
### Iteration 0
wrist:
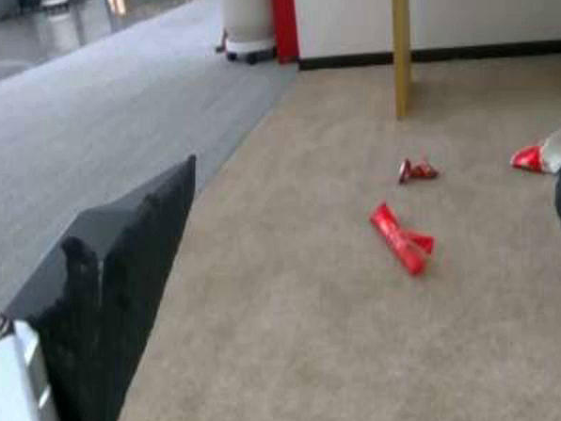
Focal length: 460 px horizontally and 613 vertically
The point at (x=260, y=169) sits 1.46m from the camera.
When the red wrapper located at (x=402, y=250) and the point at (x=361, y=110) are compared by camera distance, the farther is the point at (x=361, y=110).
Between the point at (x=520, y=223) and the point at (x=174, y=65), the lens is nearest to the point at (x=520, y=223).

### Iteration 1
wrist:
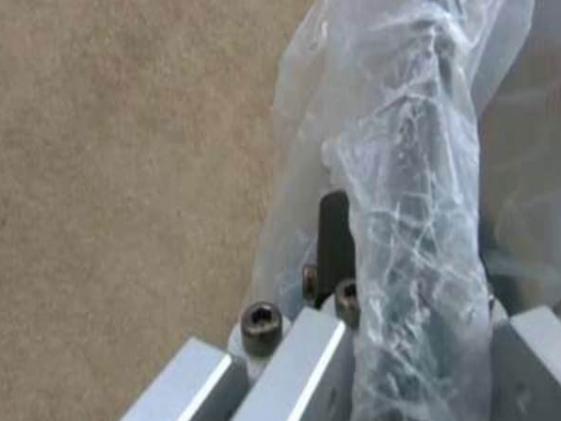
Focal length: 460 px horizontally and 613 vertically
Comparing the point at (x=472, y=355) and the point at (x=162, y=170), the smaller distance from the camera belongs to the point at (x=472, y=355).
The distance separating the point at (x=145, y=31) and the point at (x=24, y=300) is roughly 0.28m.
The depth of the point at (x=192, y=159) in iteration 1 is 0.57m.
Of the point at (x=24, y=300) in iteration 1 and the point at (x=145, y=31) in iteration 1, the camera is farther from the point at (x=145, y=31) in iteration 1.
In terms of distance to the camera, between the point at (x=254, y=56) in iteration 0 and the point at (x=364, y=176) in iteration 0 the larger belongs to the point at (x=254, y=56) in iteration 0.
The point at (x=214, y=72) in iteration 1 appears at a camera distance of 0.61m.
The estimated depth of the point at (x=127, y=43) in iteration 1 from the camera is 0.58m.
